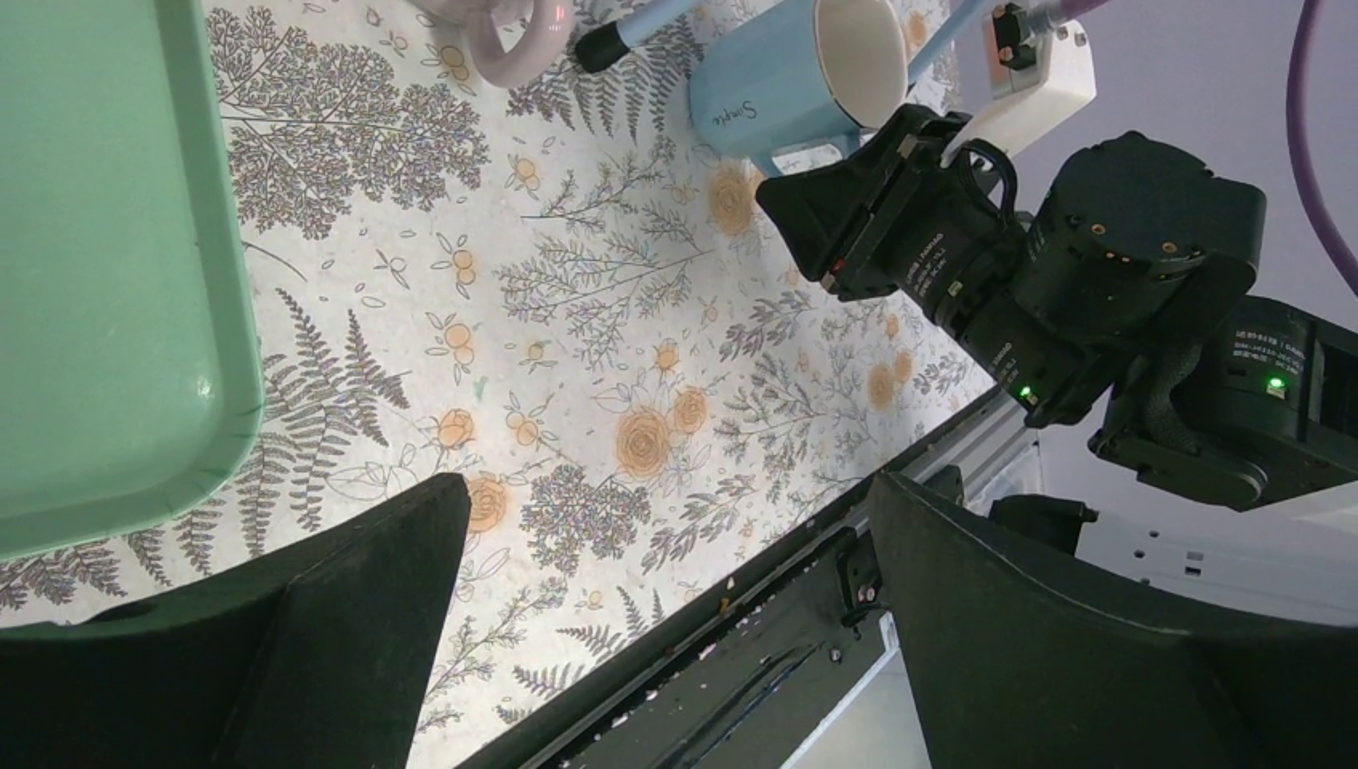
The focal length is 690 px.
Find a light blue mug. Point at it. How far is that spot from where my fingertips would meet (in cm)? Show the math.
Where the fingertips would meet: at (672, 479), depth ~ 14.9 cm
Light blue mug: at (799, 79), depth ~ 35.6 cm
Forward = object depth - fingertip depth = 35.6 - 14.9 = 20.7 cm
Right of the fingertips ~ 6.3 cm
Down from the fingertips ~ -18.1 cm
Total distance = sqrt(forward**2 + right**2 + down**2) = sqrt(20.7**2 + 6.3**2 + (-18.1)**2) = 28.2 cm
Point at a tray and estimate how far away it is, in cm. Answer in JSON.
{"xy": [128, 348], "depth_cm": 24.1}
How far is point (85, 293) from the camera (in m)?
0.233
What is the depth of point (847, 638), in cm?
54.0
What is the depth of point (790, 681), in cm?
49.5
